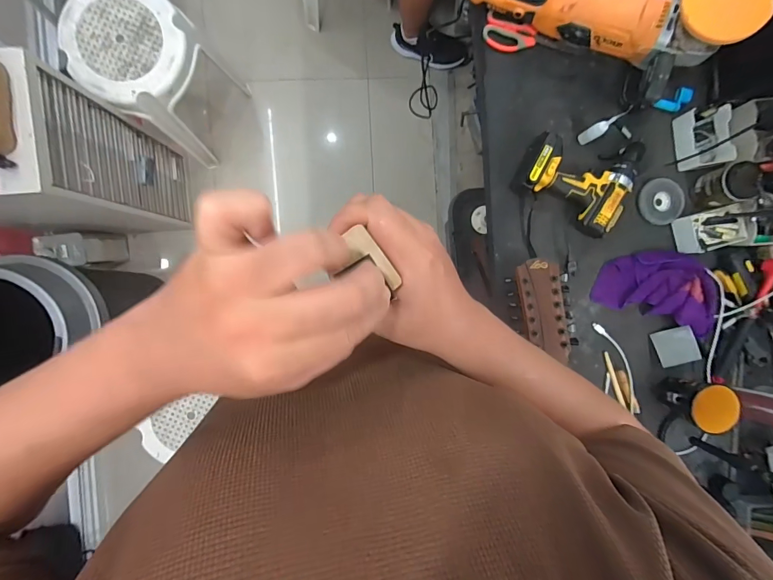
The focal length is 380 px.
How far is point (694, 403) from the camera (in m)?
0.68
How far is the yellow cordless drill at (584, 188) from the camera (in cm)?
72.6
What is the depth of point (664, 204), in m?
0.76
